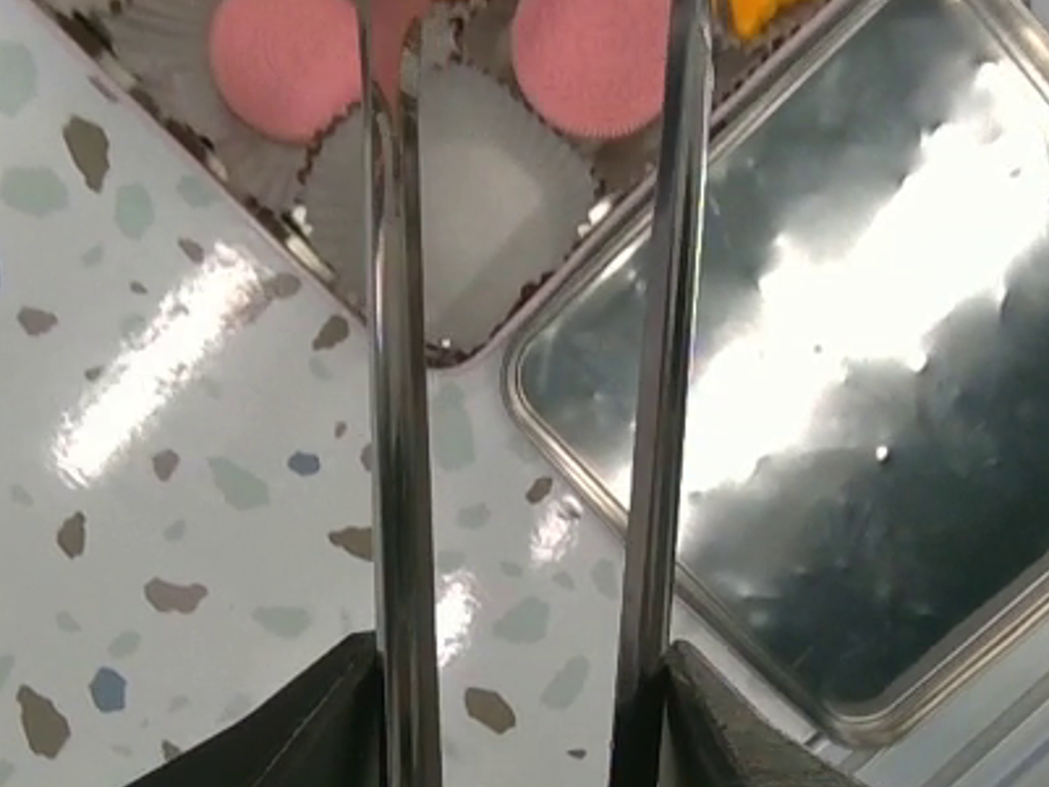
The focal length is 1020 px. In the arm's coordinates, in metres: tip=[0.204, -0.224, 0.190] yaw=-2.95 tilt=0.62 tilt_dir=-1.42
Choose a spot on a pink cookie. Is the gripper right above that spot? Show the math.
Pink cookie: pixel (592, 19)
Going straight down, the gripper lands at: (527, 440)
Offset right in the image ≈ 0.017 m
Offset up in the image ≈ 0.114 m
Image right, in the arm's axes = (cos(yaw), sin(yaw)) = (cos(-2.95), sin(-2.95)) = (-0.982, -0.190)
Image up, in the arm's axes = (-sin(yaw), cos(yaw)) = (0.190, -0.982)
Move = offset right × image right + offset up × image up = 0.017 × (-0.982, -0.190) + 0.114 × (0.190, -0.982) = (0.005, -0.115) m
New position = tip + move = (0.204, -0.224) + (0.005, -0.115) = (0.209, -0.339) m
Distance to move = √(0.005² + (-0.115)²) = 0.115 m
Lined up (within 0.02 m)? 0.115 ≥ 0.02, so no
